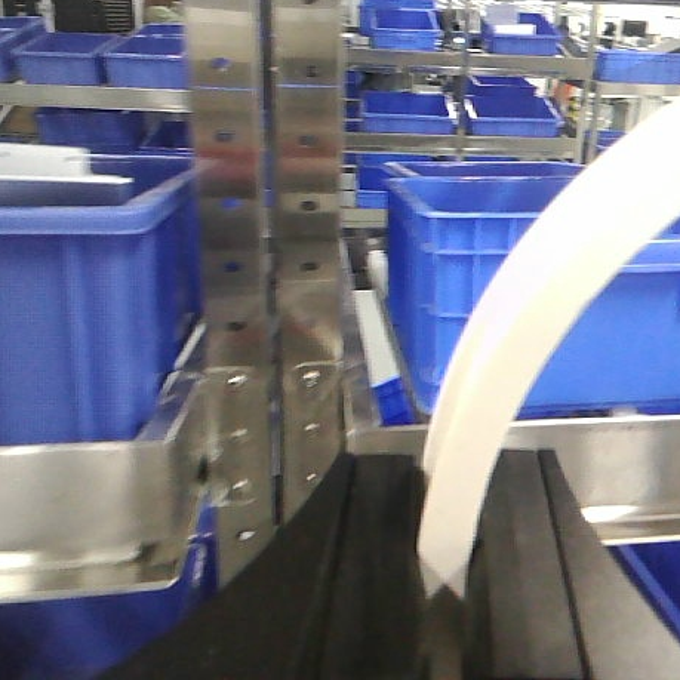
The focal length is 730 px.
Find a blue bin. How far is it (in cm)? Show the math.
Location: (88, 295)
Edge pixels: (87, 206), (87, 439)
Apparent span = 439 − 206 = 233 px
Real span ≈ 15.3 cm
Distance from the camera = focal length × real span ÷ apparent span = 730 × 15.3 ÷ 233 = 47.9 cm
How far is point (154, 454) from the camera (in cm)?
48.5
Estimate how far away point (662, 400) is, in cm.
63.5
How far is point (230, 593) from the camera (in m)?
0.077
